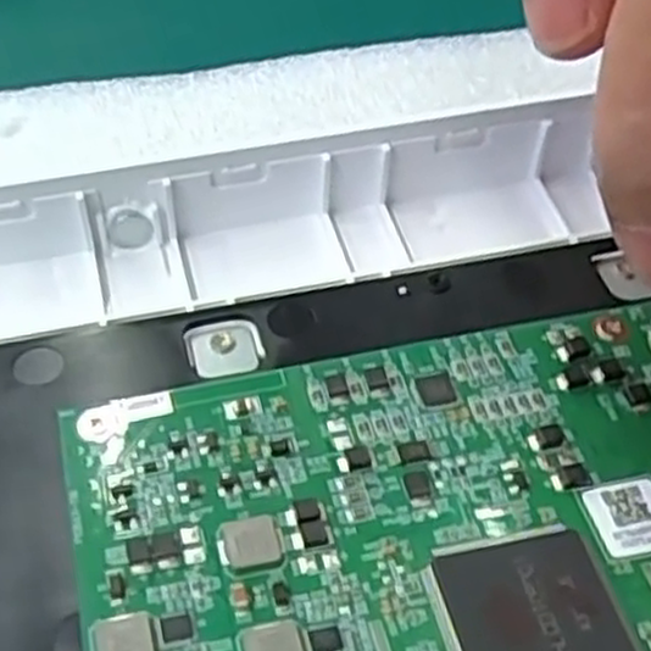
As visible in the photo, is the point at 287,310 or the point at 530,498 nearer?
the point at 530,498

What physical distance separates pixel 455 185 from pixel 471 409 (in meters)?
0.058

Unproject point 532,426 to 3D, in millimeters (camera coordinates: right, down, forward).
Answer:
(29, 14, 134)

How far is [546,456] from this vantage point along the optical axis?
13.1cm

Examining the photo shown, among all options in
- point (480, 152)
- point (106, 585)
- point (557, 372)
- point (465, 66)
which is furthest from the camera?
point (465, 66)

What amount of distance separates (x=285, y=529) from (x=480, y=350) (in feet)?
0.139

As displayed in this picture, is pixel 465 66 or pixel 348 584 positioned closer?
pixel 348 584

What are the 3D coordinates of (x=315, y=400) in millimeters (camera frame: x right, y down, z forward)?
(-2, 11, 135)

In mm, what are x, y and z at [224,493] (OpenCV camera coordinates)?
(-14, 23, 125)

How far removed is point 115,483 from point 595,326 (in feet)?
0.251

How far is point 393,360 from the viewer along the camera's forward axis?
141 mm

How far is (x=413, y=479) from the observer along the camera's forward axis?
0.127 metres

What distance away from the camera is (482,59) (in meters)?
0.215

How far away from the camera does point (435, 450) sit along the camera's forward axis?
0.430 feet

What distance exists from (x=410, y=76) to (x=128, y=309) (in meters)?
0.084

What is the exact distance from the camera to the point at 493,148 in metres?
0.176

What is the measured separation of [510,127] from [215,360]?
0.229ft

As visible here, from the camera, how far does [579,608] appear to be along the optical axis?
0.379ft

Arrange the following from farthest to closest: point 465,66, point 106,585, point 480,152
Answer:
point 465,66, point 480,152, point 106,585

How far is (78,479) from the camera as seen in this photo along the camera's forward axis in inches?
4.91

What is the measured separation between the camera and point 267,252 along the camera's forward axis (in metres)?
0.176

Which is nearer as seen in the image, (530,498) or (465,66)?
(530,498)
